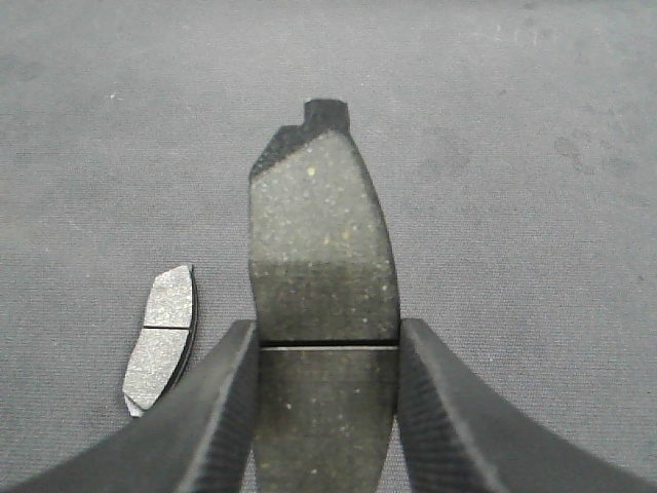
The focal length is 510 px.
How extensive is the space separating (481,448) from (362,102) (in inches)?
17.49

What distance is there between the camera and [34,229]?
40.7 centimetres

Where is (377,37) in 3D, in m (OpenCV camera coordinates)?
(0.053, -0.206, 0.544)

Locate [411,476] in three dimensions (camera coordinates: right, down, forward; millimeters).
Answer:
(17, 51, 106)

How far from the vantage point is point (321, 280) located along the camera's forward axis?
0.117 m

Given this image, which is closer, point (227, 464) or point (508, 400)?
point (227, 464)

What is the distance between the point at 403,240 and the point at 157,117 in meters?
0.261

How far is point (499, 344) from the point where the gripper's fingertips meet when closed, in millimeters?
257

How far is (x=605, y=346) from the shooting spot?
342 mm

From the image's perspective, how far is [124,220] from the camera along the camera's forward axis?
411 mm

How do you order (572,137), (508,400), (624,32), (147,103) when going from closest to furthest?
(508,400) → (572,137) → (147,103) → (624,32)

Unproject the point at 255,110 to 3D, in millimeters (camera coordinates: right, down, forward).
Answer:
(-69, -114, 482)

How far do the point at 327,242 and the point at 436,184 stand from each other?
1.067ft

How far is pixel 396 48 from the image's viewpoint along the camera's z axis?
532 mm

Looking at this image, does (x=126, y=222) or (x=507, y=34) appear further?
(x=507, y=34)

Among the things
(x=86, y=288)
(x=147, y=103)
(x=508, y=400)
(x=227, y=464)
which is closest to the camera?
(x=227, y=464)

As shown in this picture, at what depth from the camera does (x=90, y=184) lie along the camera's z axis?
0.433 meters

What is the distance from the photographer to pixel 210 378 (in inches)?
3.47

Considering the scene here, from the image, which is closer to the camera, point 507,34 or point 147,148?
point 147,148

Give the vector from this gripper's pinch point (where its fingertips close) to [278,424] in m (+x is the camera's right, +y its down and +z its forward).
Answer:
(-0.012, 0.016, 0.001)

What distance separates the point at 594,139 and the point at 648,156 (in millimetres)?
44

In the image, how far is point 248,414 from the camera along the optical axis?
0.342 feet

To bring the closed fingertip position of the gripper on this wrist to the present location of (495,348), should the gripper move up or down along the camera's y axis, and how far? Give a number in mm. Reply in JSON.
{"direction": "down", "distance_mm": 50}

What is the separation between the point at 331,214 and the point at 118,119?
0.424 metres

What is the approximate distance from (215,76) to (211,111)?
5.1 cm

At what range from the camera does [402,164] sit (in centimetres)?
43.9

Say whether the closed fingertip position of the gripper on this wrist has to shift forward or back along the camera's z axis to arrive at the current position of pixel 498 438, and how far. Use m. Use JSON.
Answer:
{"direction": "back", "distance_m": 0.049}
